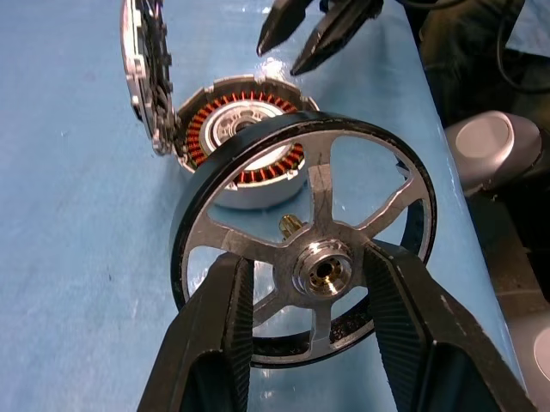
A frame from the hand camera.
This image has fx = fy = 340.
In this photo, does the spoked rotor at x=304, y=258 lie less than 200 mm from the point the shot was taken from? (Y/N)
Y
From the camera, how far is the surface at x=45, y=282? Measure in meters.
0.185 m
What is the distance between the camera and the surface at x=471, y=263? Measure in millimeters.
188 mm
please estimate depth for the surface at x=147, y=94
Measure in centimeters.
14.1 cm
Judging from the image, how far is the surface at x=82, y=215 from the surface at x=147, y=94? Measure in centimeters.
10.8 cm
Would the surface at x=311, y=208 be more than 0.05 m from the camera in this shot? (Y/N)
Y
